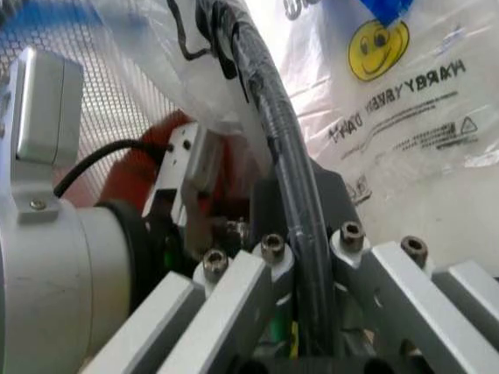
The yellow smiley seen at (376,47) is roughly 0.091 meters across.
